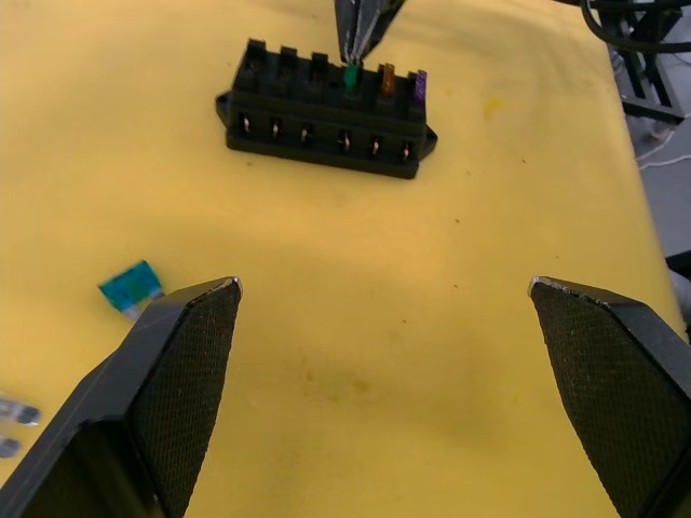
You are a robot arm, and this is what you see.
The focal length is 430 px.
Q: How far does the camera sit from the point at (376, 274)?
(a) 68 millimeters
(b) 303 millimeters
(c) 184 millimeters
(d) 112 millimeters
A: (c)
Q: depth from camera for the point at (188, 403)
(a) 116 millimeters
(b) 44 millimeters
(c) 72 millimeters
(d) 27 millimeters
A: (c)
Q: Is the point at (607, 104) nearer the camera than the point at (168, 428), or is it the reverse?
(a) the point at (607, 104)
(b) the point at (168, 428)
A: (b)
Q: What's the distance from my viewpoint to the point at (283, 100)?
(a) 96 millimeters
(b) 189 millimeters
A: (b)
